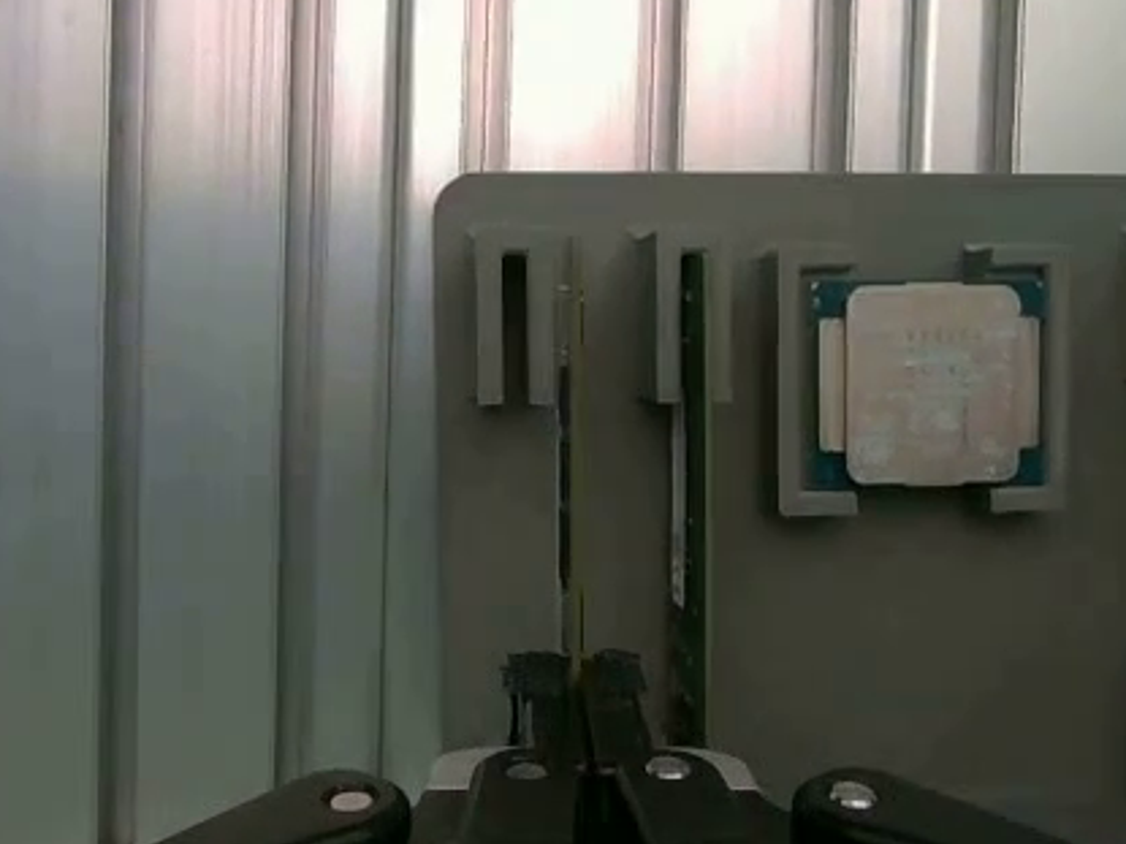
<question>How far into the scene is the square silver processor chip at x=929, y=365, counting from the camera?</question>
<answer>22.8 centimeters</answer>
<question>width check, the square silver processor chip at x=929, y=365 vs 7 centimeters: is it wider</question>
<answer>no</answer>
